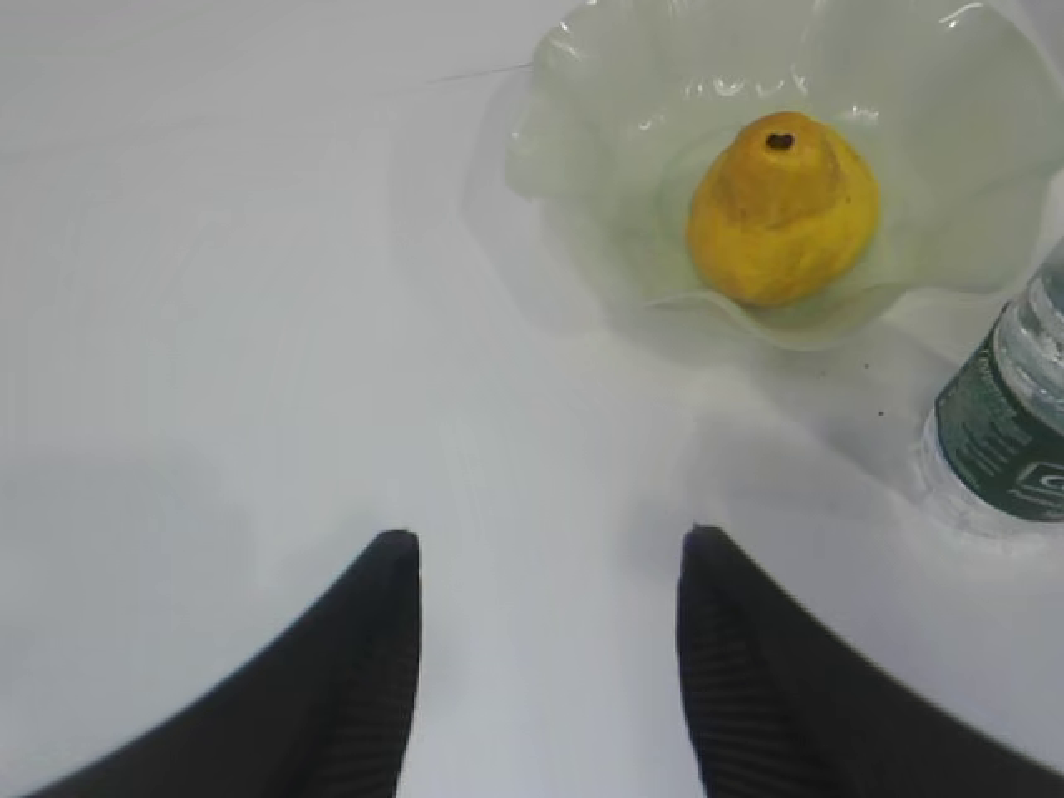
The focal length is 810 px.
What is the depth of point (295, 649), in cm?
8.5
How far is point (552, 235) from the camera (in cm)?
38.3
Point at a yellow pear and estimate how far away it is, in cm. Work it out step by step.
Pixel: (782, 206)
Opposite edges: (718, 158), (843, 273)
Span in pixels = √((843 - 718)² + (273 - 158)²) = 170 px
Actual span ≈ 6.8 cm
Depth = focal length · actual span / span in pixels = 810 · 6.8 / 170 = 32.4 cm
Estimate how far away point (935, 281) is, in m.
0.302
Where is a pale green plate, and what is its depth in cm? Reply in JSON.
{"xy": [614, 133], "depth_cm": 38.9}
